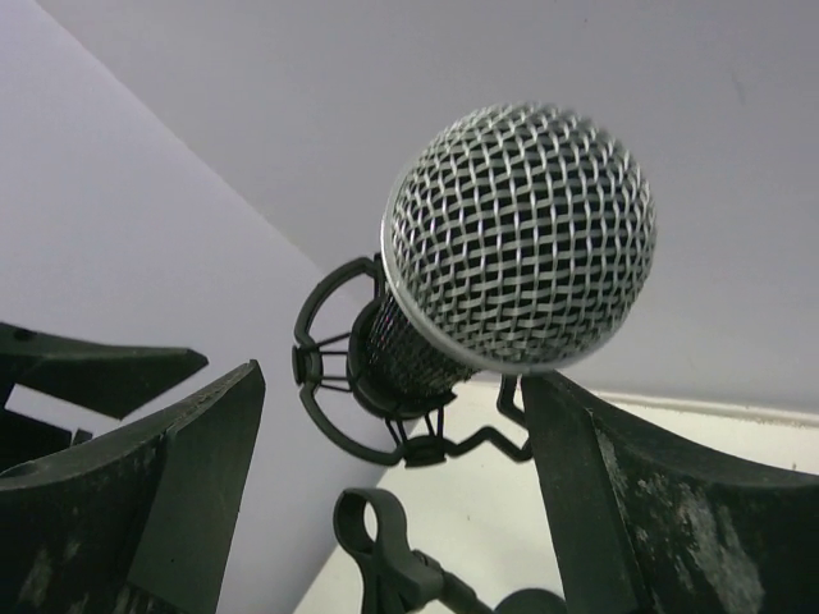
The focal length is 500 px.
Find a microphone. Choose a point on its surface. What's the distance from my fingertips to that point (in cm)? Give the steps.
Where the fingertips would meet: at (392, 376), depth ≈ 14.9 cm
Microphone: at (509, 267), depth ≈ 8.1 cm
Forward = object depth - fingertip depth = 8.1 - 14.9 = -6.8 cm
Right of the fingertips ≈ 2.2 cm
Down from the fingertips ≈ -2.6 cm
Total distance = √(forward² + right² + down²) = √((-6.8)² + 2.2² + (-2.6)²) = 7.6 cm
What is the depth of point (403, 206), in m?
0.090
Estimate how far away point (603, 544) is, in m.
0.091
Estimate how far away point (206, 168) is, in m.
0.761
